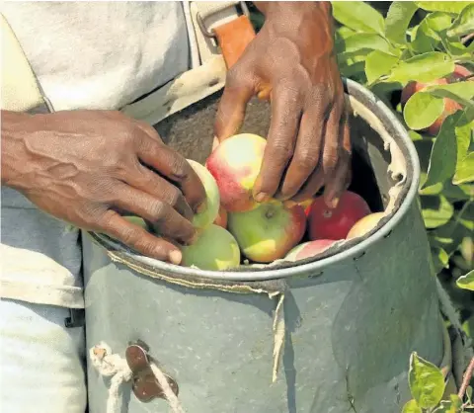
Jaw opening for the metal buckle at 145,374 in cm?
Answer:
3.1cm
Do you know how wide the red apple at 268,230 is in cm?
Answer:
6.8cm
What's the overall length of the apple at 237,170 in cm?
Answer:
7.3cm
